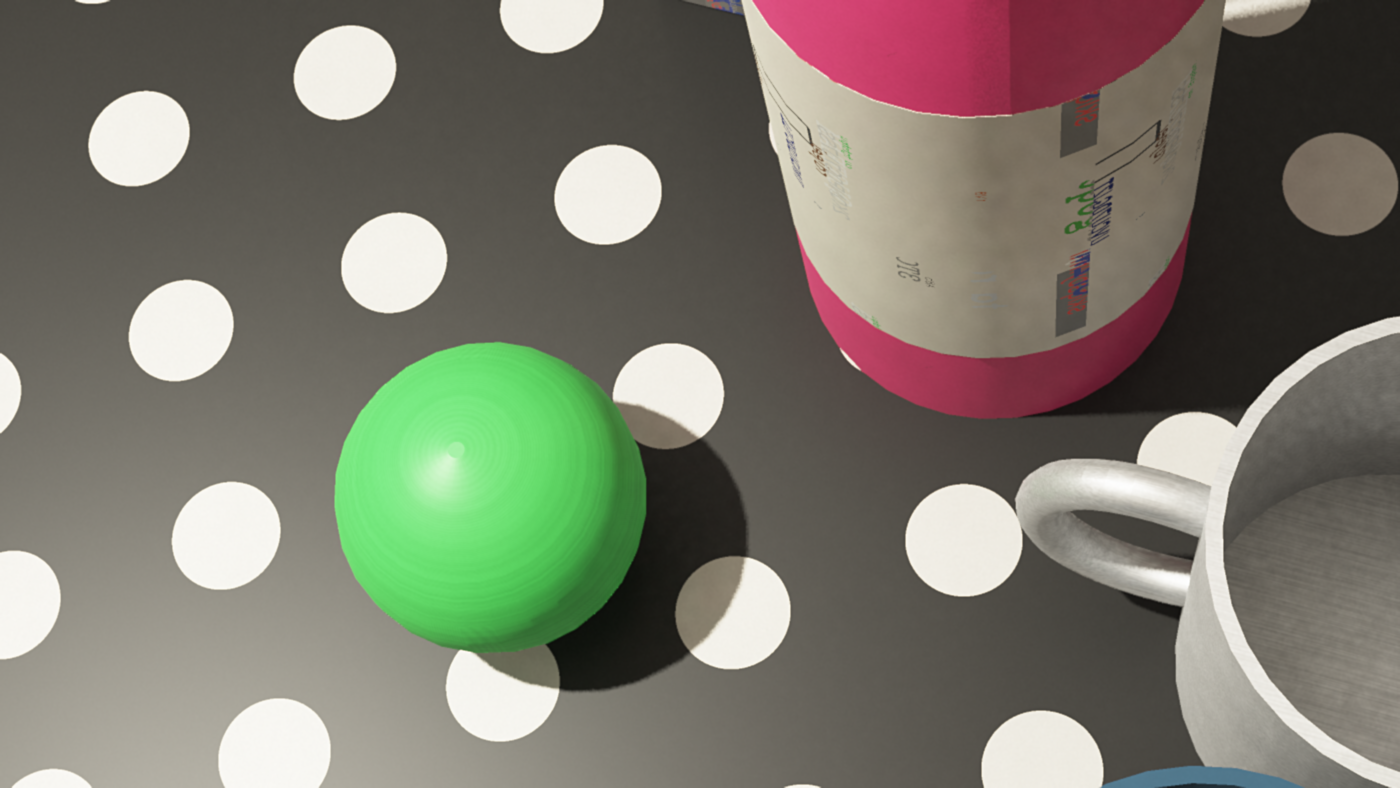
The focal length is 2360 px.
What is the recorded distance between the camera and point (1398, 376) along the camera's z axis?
1.494 feet

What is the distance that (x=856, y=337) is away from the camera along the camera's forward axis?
52.2 cm

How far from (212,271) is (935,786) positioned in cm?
21.4

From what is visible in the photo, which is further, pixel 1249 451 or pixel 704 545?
pixel 704 545

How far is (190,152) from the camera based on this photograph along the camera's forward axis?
585 millimetres

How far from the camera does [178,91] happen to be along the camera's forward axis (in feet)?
1.94

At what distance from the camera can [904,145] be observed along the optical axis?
0.41 m

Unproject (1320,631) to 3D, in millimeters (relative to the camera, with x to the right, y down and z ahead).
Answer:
(133, 51, 505)

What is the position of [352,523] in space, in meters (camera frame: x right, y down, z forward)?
(-0.072, 0.027, 0.490)

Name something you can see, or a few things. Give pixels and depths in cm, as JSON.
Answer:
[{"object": "ball", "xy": [490, 498], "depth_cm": 47.6}]

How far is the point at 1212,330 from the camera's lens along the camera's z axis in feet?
1.76

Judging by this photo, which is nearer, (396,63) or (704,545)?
(704,545)

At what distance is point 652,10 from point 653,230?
0.06 meters

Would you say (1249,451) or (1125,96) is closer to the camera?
(1125,96)

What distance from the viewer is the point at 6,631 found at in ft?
1.80

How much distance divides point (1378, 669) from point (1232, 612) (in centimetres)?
9.8

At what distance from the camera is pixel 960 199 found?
1.385ft

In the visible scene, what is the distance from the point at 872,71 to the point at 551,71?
0.682 feet
